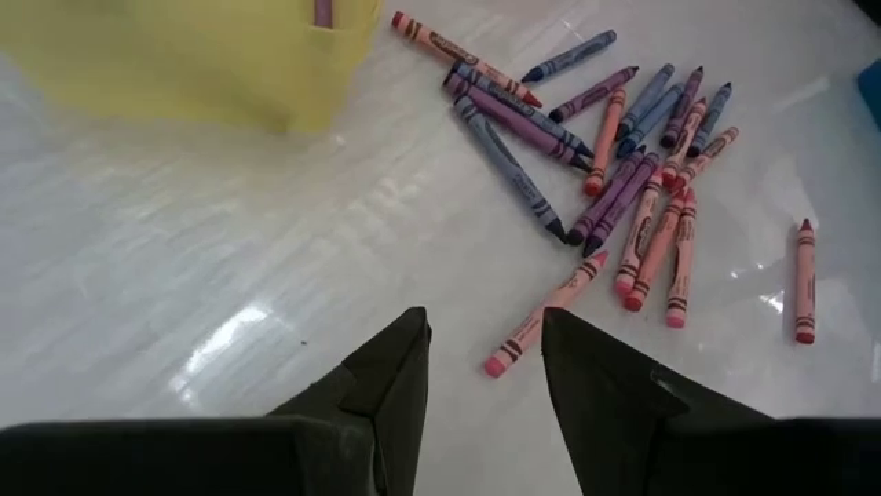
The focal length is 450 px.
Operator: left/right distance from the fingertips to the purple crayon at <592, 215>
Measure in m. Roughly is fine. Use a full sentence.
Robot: The off-center distance of the purple crayon at <592, 215> from the gripper centerline is 0.07 m right.
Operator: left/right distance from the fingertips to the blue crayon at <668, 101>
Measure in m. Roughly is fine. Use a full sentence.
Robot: The off-center distance of the blue crayon at <668, 101> from the gripper centerline is 0.14 m right.
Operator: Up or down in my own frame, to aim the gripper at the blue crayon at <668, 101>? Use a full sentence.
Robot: For pointing at the blue crayon at <668, 101>, the required vertical shift in the end effector's frame is up.
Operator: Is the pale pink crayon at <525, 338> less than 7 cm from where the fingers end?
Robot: No.
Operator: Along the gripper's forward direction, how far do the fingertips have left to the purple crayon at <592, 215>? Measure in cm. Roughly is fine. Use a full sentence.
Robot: The axial distance from the jaws to the purple crayon at <592, 215> is 13 cm.
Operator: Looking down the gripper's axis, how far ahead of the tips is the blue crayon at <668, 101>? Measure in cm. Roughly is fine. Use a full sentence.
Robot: Along the gripper's pointing direction, the blue crayon at <668, 101> lies ahead of the fingertips by 21 cm.
